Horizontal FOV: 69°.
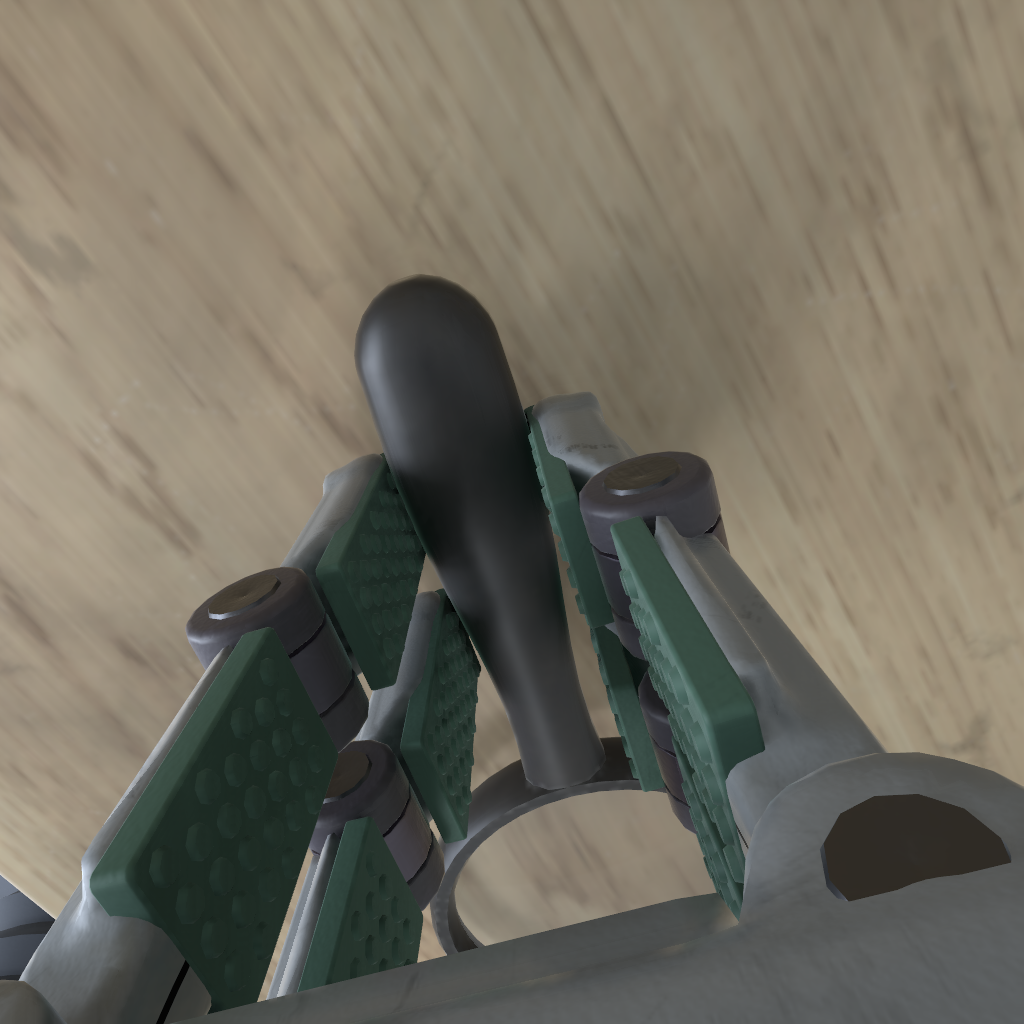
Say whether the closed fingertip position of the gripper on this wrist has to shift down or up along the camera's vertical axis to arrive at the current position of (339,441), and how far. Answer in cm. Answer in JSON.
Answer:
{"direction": "up", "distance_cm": 2.8}

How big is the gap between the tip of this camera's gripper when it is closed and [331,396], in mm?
52

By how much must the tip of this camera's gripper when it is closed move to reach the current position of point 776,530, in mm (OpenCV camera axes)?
(58, -10, 29)

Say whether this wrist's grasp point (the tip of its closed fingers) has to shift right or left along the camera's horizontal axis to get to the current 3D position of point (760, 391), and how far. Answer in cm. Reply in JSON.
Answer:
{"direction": "right", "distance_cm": 5.1}

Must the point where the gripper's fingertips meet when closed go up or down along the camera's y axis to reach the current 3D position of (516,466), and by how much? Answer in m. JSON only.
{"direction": "up", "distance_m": 0.021}

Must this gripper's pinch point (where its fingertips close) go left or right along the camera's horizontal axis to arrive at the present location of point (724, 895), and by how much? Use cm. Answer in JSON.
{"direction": "right", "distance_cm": 2.4}

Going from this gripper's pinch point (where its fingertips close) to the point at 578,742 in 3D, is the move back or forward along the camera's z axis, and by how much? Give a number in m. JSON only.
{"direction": "forward", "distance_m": 0.025}

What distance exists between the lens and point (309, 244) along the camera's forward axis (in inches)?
5.27

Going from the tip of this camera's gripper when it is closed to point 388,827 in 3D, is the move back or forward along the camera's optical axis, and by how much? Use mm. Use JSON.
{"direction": "back", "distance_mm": 29}

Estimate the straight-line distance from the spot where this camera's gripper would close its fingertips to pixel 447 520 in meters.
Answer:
0.01

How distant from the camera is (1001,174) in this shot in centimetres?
13.2

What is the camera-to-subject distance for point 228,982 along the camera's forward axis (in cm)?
6.1

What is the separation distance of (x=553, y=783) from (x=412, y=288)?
10.4cm

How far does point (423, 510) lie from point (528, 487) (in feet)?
0.06

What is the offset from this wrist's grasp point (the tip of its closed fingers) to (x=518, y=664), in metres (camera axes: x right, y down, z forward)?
(0.003, 0.016, 0.014)

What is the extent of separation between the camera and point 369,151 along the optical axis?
0.421 feet

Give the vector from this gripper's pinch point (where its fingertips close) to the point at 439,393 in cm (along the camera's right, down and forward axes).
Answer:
(-1.0, -3.2, -1.1)

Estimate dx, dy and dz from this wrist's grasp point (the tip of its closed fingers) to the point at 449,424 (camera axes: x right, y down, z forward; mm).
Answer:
(-8, -28, -9)

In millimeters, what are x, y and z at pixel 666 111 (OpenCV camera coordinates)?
(26, -68, 127)

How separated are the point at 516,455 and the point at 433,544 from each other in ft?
0.07
